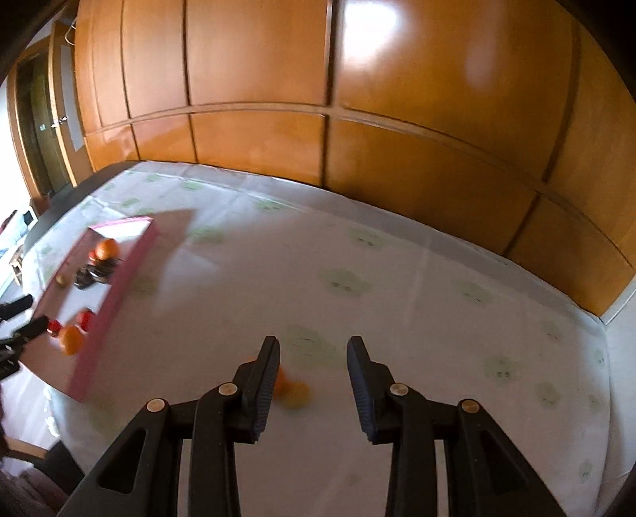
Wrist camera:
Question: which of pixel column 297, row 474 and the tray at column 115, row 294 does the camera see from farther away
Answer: tray at column 115, row 294

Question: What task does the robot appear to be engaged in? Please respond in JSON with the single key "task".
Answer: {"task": "handling small fruit-like items on a table, possibly moving them to or from a box"}

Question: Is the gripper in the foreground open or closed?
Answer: The gripper is open.

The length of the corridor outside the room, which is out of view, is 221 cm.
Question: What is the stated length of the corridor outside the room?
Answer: The stated length of the corridor is 221 cm.

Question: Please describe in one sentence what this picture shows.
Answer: A black two-jawed gripper is positioned over a table with a pale, faintly patterned covering, on which there are small orange items and a pink-edged box of colourful fruit-like objects, with curved wooden panelling behind.

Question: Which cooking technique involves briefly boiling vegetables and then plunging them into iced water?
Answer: Blanching

